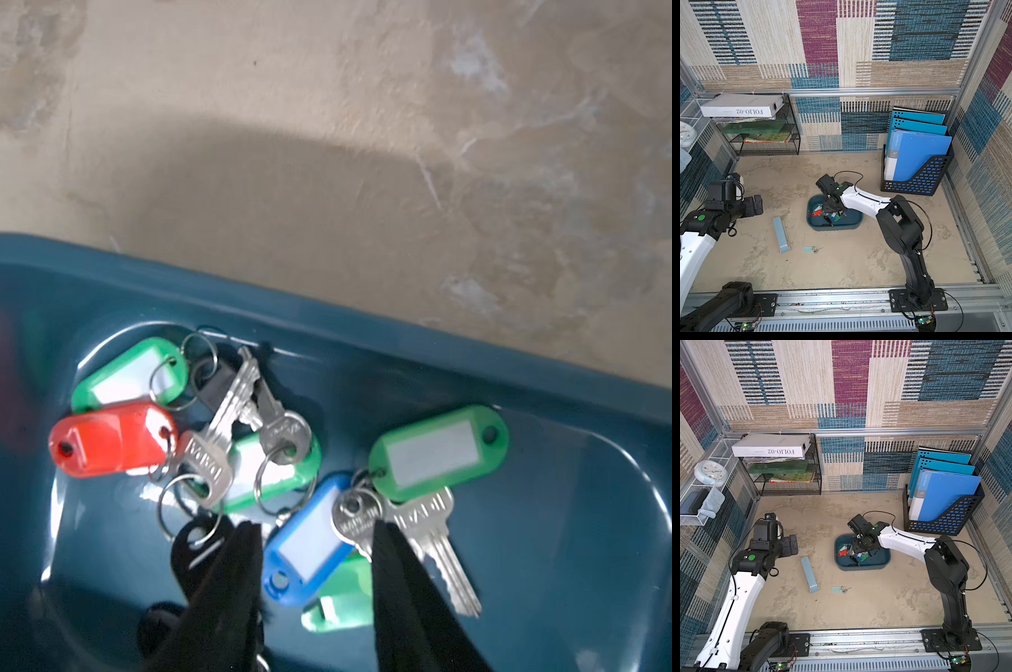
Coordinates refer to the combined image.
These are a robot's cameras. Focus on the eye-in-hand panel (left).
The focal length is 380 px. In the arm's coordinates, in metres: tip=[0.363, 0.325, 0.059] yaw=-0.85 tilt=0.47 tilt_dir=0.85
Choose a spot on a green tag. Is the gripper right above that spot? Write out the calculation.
Green tag: at (440, 451)
Where the gripper would land: (325, 485)
Offset right in the image ~ 0.037 m
Offset up in the image ~ 0.014 m
Image right, in the arm's axes = (cos(yaw), sin(yaw)) = (cos(-0.85), sin(-0.85)) = (0.660, -0.751)
Image up, in the arm's axes = (-sin(yaw), cos(yaw)) = (0.751, 0.660)
Move = offset right * image right + offset up * image up = 0.037 * (0.660, -0.751) + 0.014 * (0.751, 0.660) = (0.035, -0.019) m
Goal = tip + move = (0.363, 0.325) + (0.035, -0.019) = (0.398, 0.306) m
Length of the move = sqrt(0.035**2 + (-0.019)**2) = 0.040 m
Lined up (within 0.02 m)? 0.040 >= 0.02, so no
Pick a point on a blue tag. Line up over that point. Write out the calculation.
Blue tag: at (304, 553)
Where the gripper would land: (325, 485)
Offset right in the image ~ -0.008 m
Offset up in the image ~ -0.022 m
Image right, in the arm's axes = (cos(yaw), sin(yaw)) = (cos(-0.85), sin(-0.85)) = (0.660, -0.751)
Image up, in the arm's axes = (-sin(yaw), cos(yaw)) = (0.751, 0.660)
Move = offset right * image right + offset up * image up = -0.008 * (0.660, -0.751) + (-0.022) * (0.751, 0.660) = (-0.022, -0.009) m
Goal = tip + move = (0.363, 0.325) + (-0.022, -0.009) = (0.341, 0.316) m
Length of the move = sqrt((-0.022)**2 + (-0.009)**2) = 0.024 m
Already lined up (within 0.02 m)? 0.024 >= 0.02, so no
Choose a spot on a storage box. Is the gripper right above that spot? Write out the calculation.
Storage box: at (191, 280)
Where the gripper would land: (325, 485)
Offset right in the image ~ -0.024 m
Offset up in the image ~ 0.059 m
Image right, in the arm's axes = (cos(yaw), sin(yaw)) = (cos(-0.85), sin(-0.85)) = (0.660, -0.751)
Image up, in the arm's axes = (-sin(yaw), cos(yaw)) = (0.751, 0.660)
Move = offset right * image right + offset up * image up = -0.024 * (0.660, -0.751) + 0.059 * (0.751, 0.660) = (0.028, 0.057) m
Goal = tip + move = (0.363, 0.325) + (0.028, 0.057) = (0.391, 0.382) m
Length of the move = sqrt(0.028**2 + 0.057**2) = 0.064 m
Lined up (within 0.02 m)? 0.064 >= 0.02, so no
